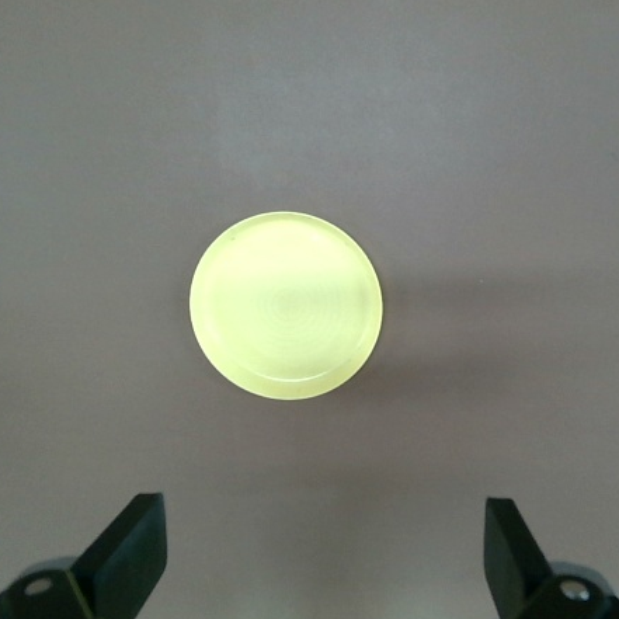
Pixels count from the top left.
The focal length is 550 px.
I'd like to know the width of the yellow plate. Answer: 18.7cm
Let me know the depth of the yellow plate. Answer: 53.4cm
